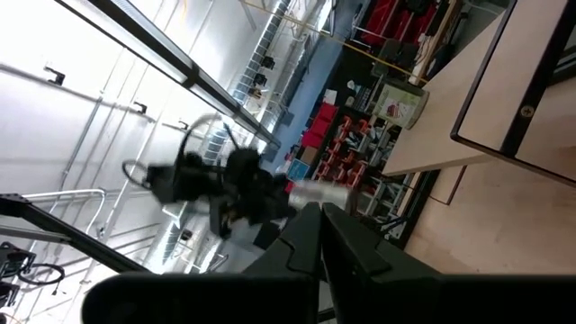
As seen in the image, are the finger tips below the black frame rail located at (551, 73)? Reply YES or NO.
YES
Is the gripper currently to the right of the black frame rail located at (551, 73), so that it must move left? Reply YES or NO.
NO
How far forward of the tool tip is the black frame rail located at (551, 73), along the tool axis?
About 125 millimetres
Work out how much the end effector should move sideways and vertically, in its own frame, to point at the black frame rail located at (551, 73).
Right 180 millimetres and up 44 millimetres
